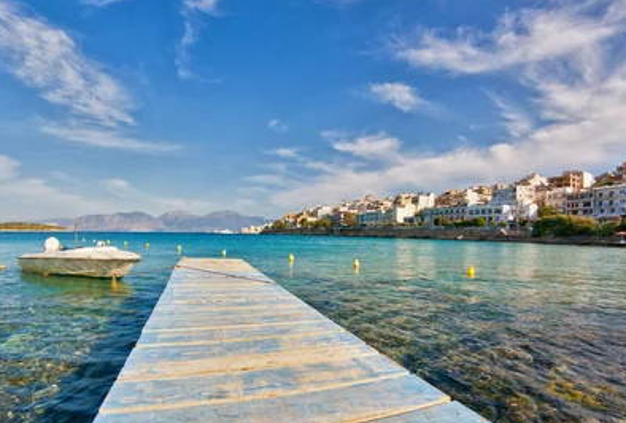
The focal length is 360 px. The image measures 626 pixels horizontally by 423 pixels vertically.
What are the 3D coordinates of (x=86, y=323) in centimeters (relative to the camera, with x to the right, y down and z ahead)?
(-630, 316, 954)

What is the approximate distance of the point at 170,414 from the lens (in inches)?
121

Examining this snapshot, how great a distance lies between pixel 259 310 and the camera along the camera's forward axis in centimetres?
796

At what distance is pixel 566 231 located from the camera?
80298 millimetres

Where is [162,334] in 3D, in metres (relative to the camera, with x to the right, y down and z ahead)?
(-2.50, 2.07, 5.75)

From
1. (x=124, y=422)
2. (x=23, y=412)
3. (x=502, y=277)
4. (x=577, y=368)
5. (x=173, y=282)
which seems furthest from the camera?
(x=502, y=277)

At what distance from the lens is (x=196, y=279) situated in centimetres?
1333

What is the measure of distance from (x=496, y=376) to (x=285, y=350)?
4.04m

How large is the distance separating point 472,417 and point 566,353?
20.5ft

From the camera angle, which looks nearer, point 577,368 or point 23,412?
point 23,412

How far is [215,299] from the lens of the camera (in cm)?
918

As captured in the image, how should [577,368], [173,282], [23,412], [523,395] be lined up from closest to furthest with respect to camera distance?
1. [23,412]
2. [523,395]
3. [577,368]
4. [173,282]

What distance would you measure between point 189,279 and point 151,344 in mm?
8427

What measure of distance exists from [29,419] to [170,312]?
3091mm

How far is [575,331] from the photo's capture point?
31.9 ft

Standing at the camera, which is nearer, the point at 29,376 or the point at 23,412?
the point at 23,412

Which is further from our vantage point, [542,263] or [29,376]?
[542,263]

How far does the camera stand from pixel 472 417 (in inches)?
128

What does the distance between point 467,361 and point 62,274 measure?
63.9 ft

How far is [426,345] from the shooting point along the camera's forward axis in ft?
27.0

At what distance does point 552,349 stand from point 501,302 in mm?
5707

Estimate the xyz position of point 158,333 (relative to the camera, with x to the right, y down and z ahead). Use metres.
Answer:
(-2.62, 2.07, 5.82)

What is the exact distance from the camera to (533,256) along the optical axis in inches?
1627
